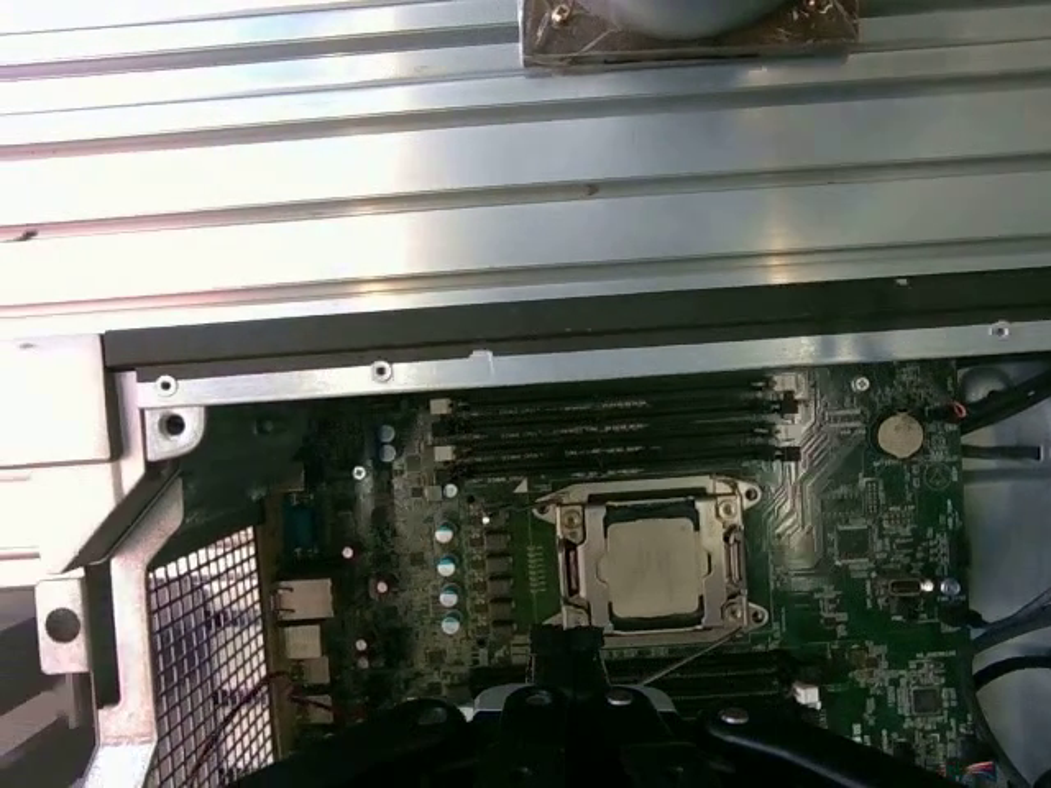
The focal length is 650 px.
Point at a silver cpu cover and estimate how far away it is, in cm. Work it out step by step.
Location: (651, 557)
Endpoints: (561, 568), (743, 556)
Apparent size = √((743 - 561)² + (568 - 556)²) = 182 px
Physical size ≈ 8.1 cm
Distance from the camera = focal length × physical size / apparent size = 650 × 8.1 / 182 = 28.9 cm
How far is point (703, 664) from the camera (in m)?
0.29
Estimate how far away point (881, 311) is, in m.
0.14
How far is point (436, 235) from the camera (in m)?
0.32
